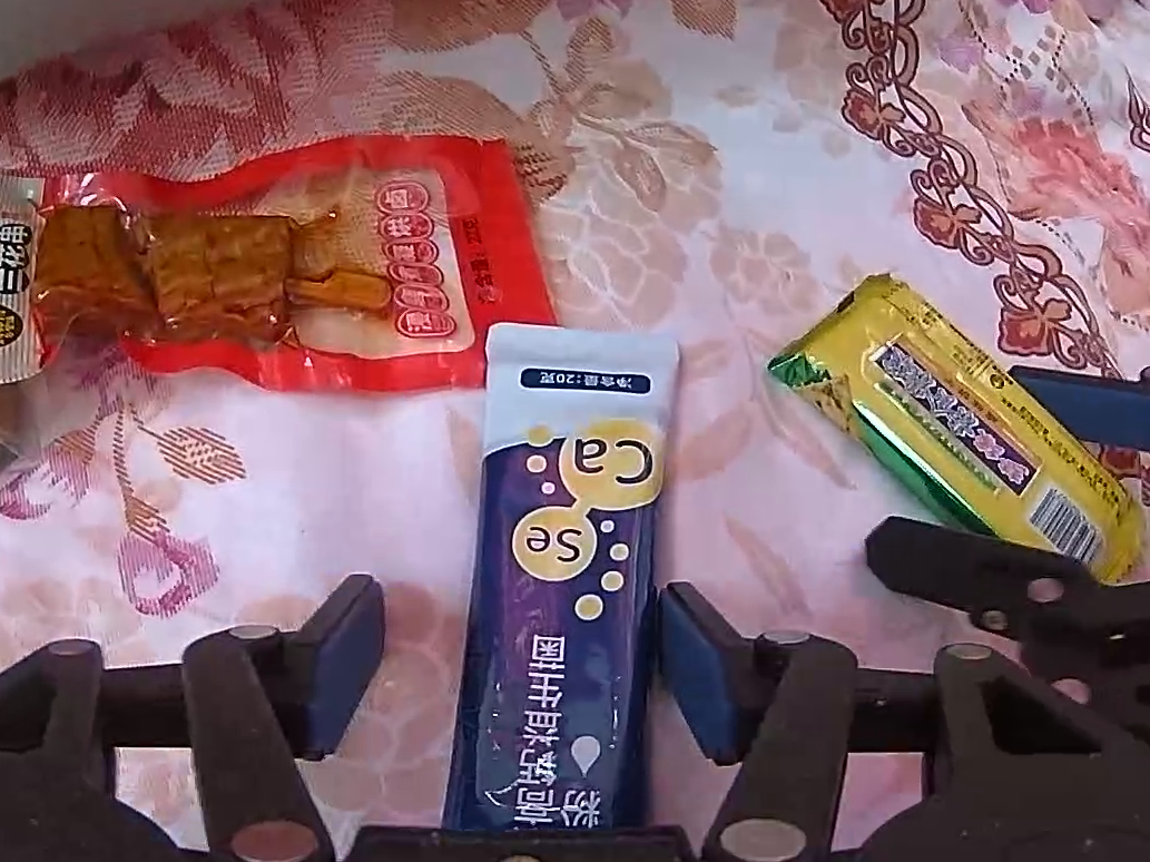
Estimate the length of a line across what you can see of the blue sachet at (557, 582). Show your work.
Physical size ≈ 3.2 cm
Endpoints: (475, 575), (655, 591)
Size in pixels = sqrt((655 - 475)^2 + (591 - 575)^2) = 181 px
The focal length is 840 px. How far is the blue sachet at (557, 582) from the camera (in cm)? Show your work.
Distance from the camera = focal length * physical size / size in pixels = 840 * 3.2 / 181 = 14.9 cm
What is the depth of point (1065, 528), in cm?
16.6
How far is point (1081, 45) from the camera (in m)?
0.28
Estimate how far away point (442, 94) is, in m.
0.23
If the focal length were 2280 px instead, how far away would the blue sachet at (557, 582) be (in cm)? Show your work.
Distance from the camera = focal length * physical size / size in pixels = 2280 * 3.2 / 181 = 40.3 cm
